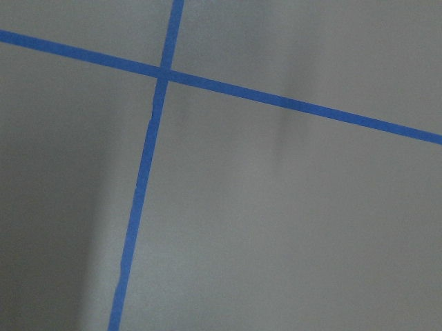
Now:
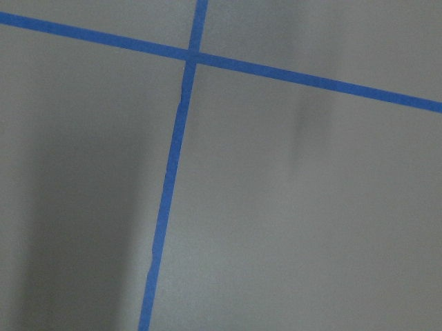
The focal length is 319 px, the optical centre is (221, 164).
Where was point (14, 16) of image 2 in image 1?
out of view
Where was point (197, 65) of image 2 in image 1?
[169, 82]
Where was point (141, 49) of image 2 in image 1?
[112, 65]
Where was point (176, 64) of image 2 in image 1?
[147, 81]
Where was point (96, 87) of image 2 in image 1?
[65, 102]
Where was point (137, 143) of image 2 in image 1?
[107, 159]
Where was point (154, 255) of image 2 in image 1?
[122, 271]
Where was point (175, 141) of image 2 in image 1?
[145, 157]
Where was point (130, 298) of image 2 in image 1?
[97, 315]
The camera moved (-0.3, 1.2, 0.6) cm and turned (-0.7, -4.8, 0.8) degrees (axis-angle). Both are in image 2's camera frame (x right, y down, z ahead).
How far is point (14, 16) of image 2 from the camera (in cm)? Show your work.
Same point in image 1: out of view, so can't triangulate
Estimated depth ≈ 27.9 cm
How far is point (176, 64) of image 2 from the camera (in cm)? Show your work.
Same point in image 1: (147, 81)
Lens distortion: small
With the camera's turn undone = (147, 81) rotated by (0.7, 4.8, -0.8) degrees = (173, 79)
Shift in y = 79 - 64 = 15 px
Pixels from centre = 79 - 164 = -85 px
Depth = (focal length * move down - pixels from centre * move ahead) / shift = (319 * 1.2 - (-85) * 0.6) / 15 = (382.8 - (-51)) / 15 = 433.8 / 15 = 28.9 cm
